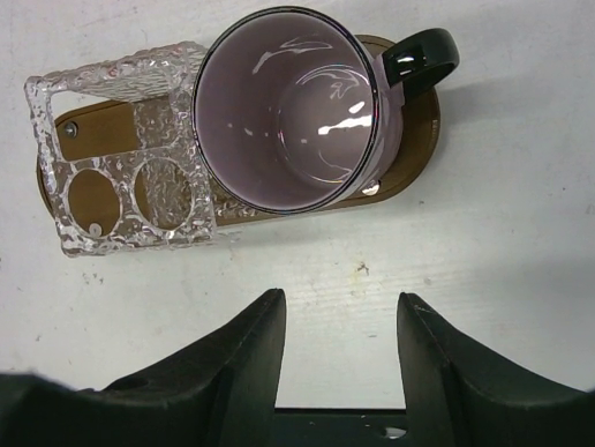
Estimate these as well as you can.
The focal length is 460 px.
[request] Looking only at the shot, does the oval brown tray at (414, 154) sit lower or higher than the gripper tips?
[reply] Higher
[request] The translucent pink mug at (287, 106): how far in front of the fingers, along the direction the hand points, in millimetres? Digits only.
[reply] 155
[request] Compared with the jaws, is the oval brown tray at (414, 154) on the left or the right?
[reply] right
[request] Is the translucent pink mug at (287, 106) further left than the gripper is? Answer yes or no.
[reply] Yes
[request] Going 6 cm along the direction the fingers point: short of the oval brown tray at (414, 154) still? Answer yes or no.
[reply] Yes
